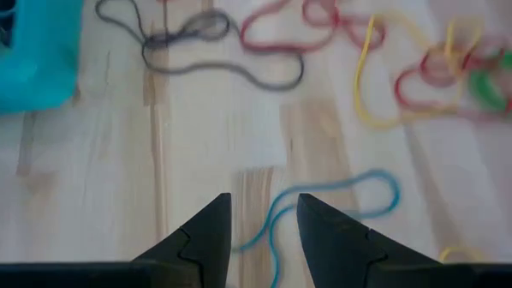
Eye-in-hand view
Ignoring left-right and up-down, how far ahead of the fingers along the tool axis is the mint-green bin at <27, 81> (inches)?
4.1 inches in the pointing direction.
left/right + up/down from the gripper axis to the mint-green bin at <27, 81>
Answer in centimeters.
Go 16.1 centimeters left and 3.9 centimeters up.
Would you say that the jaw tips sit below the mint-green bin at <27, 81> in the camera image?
Yes.
